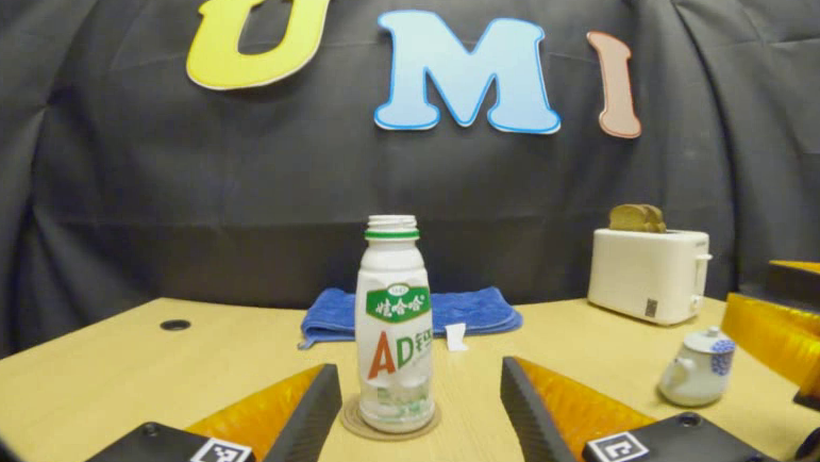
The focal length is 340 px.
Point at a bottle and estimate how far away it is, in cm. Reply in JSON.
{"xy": [395, 332], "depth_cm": 23.6}
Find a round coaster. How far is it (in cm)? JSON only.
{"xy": [352, 419], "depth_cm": 26.5}
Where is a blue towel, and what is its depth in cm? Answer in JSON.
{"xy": [475, 308], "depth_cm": 56.0}
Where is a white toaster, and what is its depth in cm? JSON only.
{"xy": [646, 286], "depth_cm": 46.4}
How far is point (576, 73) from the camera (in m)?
0.647
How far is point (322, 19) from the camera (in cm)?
58.5
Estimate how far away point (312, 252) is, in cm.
60.9
